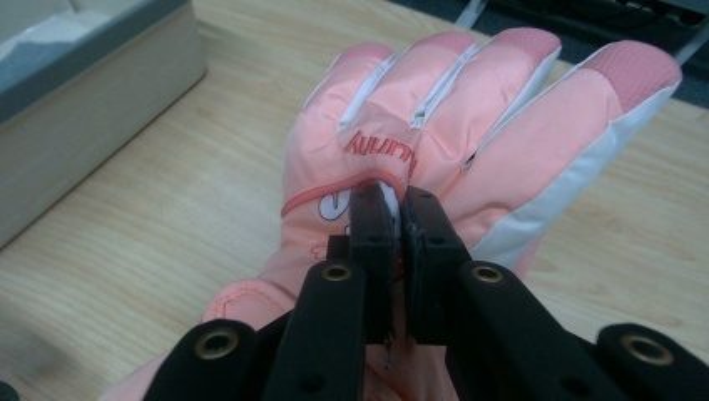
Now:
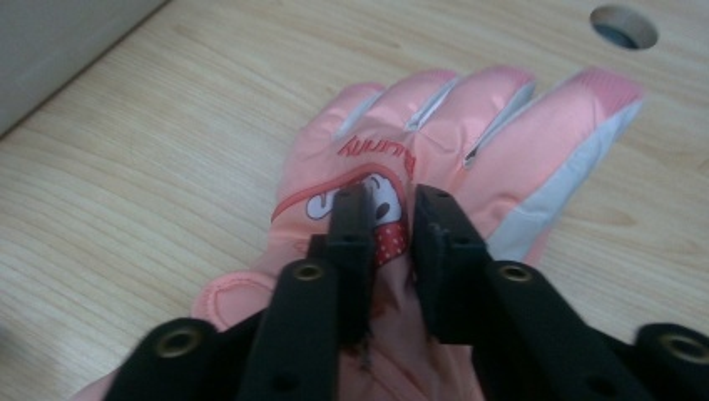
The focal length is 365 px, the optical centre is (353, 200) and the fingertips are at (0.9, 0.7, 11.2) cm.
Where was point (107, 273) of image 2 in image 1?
[143, 309]
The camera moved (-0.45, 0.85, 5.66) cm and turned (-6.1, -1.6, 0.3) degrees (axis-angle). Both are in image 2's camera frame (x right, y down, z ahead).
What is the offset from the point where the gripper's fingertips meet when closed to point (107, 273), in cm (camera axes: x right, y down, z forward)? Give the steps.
In image 1: (143, 309)
Lens distortion: small
Corrected for the turn = (143, 309) rotated by (6.1, 1.6, -0.3) degrees = (162, 268)
Shift in x = 162 − 107 = 55 px
Pixels from centre = 162 − 353 = -191 px
Depth = (focal length × move right − pixels from centre × move ahead) ÷ shift = (365 × (-0.45) − (-191) × 5.66) ÷ 55 = (-164.25 − (-1081.06)) ÷ 55 = 916.81 ÷ 55 = 16.7 cm
Right of the camera ≈ -11.4 cm
Down from the camera ≈ 3.4 cm
From the fingertips = (right, down, depth) − fingertips = (-11.4, 3.4, 16.7) − (0.9, 0.7, 11.2) = (-12.3, 2.7, 5.5) cm
Between the fingers? no
